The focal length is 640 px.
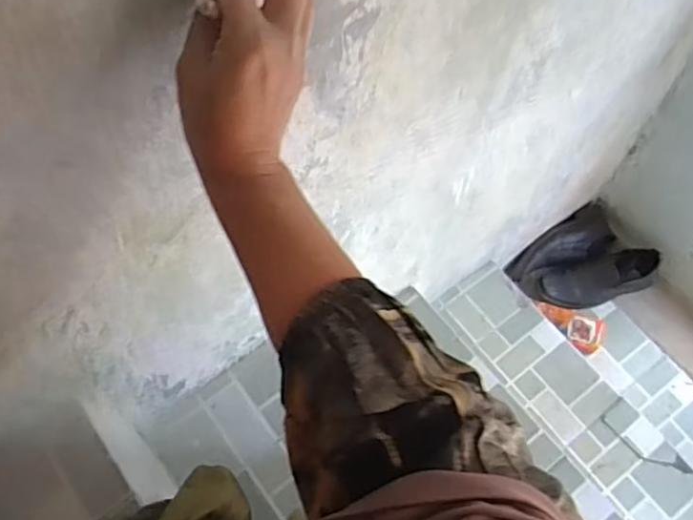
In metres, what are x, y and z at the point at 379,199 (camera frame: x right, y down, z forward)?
(0.040, -0.073, 0.775)

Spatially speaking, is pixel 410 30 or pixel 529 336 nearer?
pixel 410 30

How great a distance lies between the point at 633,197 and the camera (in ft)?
4.775

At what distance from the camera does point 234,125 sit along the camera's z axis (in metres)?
0.351

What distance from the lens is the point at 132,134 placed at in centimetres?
42.3

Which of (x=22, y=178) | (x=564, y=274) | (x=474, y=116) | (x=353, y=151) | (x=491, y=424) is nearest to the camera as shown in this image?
(x=491, y=424)

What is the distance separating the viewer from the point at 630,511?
45.66 inches

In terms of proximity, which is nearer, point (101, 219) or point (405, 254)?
point (101, 219)

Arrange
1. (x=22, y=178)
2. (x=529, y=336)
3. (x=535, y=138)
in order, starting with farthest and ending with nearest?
(x=529, y=336) > (x=535, y=138) > (x=22, y=178)

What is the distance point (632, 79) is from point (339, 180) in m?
0.627

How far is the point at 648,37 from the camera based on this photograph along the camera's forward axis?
3.049 ft

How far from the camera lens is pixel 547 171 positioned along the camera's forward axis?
1.127m

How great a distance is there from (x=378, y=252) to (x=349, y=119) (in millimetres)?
348

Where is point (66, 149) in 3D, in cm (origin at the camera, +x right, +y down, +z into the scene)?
(-17.6, -7.0, 39.8)

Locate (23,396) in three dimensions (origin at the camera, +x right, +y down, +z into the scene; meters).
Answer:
(-0.301, 0.127, 0.589)

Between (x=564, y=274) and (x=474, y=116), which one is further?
(x=564, y=274)

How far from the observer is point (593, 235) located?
58.72 inches

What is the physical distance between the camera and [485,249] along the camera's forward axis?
1.259 m

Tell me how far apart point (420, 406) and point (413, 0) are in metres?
0.340

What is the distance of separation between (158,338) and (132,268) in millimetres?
158

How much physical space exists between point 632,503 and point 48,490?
1.000m

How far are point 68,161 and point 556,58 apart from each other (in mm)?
600

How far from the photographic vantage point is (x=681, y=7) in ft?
3.009
